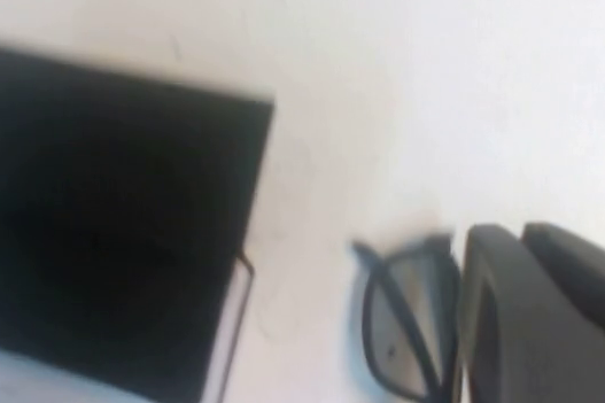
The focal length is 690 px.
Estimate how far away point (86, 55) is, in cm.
38.0
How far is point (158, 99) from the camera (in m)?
0.32
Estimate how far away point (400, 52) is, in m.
0.35
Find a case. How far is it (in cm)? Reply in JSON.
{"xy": [85, 219], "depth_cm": 31.3}
